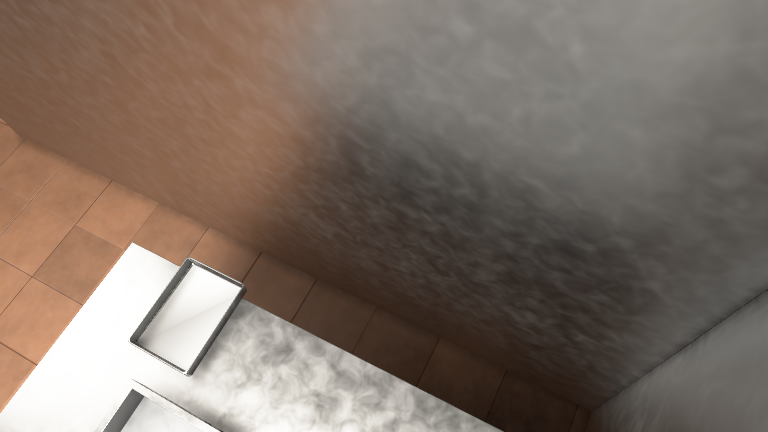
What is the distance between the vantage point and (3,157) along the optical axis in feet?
10.003

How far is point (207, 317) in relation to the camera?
1.628 meters

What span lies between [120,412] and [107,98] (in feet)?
3.518

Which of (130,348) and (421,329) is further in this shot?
(421,329)

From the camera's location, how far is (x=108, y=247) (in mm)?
2760

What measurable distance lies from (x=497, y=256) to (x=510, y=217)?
227 millimetres

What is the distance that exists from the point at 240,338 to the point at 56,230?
1722 millimetres

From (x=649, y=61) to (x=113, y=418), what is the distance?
140.5cm

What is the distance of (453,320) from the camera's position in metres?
2.183

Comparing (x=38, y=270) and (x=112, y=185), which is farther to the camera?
(x=112, y=185)

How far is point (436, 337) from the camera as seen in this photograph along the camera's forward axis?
2.462m

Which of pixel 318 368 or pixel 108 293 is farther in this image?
pixel 108 293

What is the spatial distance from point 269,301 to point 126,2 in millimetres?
1489

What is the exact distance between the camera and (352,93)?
124.7cm

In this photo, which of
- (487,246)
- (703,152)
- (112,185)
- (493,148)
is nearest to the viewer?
(703,152)

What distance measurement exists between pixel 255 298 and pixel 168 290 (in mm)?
953

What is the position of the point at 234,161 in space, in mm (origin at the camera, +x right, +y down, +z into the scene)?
(-487, -177, 1909)

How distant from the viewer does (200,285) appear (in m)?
1.675

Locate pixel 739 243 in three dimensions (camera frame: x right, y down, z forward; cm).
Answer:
(63.6, 4.9, 104.9)

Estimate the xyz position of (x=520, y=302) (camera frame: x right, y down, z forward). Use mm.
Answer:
(405, 257, 1742)

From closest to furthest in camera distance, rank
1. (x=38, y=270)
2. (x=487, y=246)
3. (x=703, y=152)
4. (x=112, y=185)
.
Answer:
1. (x=703, y=152)
2. (x=487, y=246)
3. (x=38, y=270)
4. (x=112, y=185)

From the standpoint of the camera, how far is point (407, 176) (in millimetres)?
1433

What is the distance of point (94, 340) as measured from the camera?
63.87 inches
